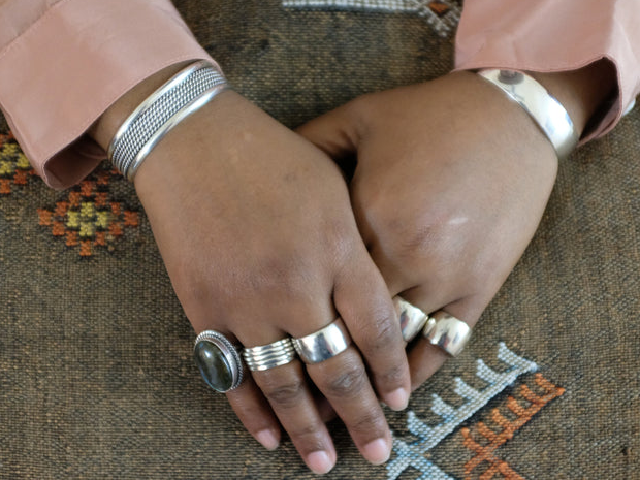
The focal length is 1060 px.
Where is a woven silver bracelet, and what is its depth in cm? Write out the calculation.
Pixel: (163, 114)
Edge pixels: (113, 162), (214, 66)
Size in pixels = √((214 - 113)² + (162 - 66)²) = 139 px
True size ≈ 5.8 cm
Depth = focal length · true size / size in pixels = 1060 · 5.8 / 139 = 44.2 cm
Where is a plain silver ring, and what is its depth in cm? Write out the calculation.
Pixel: (323, 343)
Edge pixels: (297, 353), (347, 332)
Size in pixels = √((347 - 297)² + (353 - 332)²) = 54 px
True size ≈ 2.2 cm
Depth = focal length · true size / size in pixels = 1060 · 2.2 / 54 = 43.2 cm
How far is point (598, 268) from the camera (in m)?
0.480
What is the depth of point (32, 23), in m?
0.447
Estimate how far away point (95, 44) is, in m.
0.443
